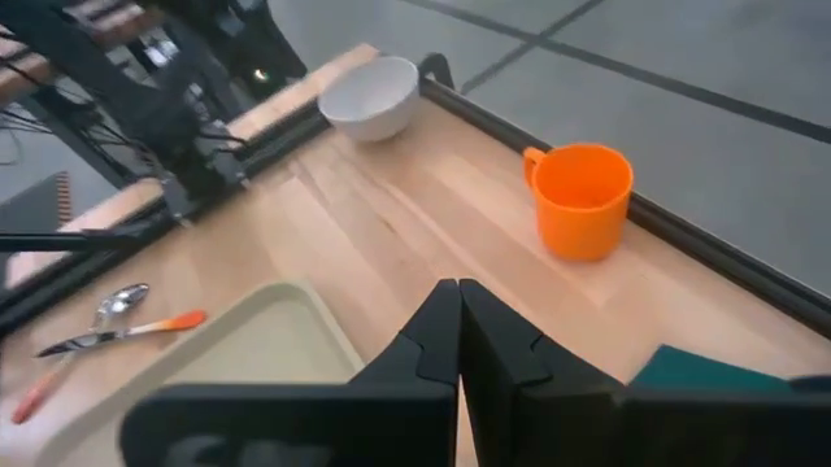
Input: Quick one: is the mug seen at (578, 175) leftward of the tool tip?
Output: No.
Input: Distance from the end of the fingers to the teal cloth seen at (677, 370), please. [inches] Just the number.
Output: 13.0
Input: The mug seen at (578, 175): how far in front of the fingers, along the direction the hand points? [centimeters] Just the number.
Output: 32.8
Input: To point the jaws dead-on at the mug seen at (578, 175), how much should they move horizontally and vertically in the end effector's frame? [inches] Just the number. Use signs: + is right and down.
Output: 6.3, 1.7
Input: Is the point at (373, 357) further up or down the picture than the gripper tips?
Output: Down.
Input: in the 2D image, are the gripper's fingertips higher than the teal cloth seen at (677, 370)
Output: Yes.
